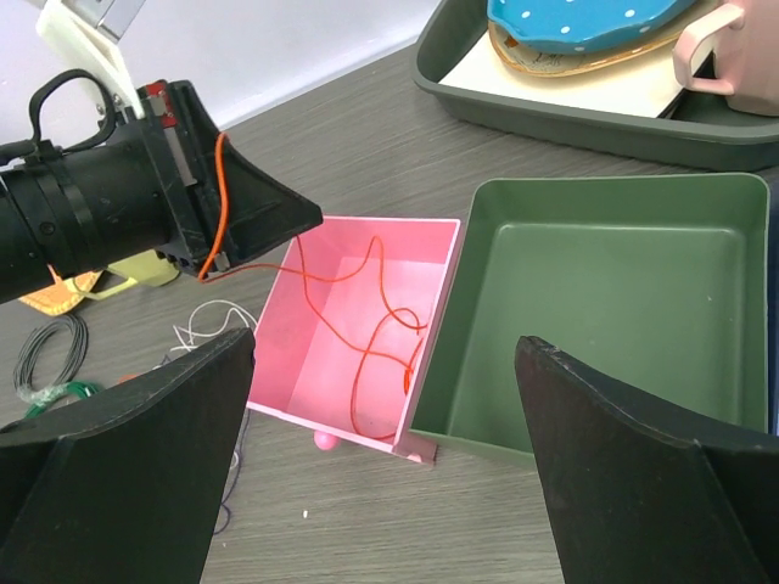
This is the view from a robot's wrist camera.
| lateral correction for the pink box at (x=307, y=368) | 7.3 cm left |
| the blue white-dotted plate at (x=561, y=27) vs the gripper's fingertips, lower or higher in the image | higher |
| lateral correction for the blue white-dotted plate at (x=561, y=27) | 14.4 cm right |
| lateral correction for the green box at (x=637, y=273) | 18.0 cm right |
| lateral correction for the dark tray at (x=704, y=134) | 20.2 cm right |
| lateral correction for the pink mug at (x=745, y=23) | 21.9 cm right |
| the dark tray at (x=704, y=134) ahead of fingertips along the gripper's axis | 18.9 cm |
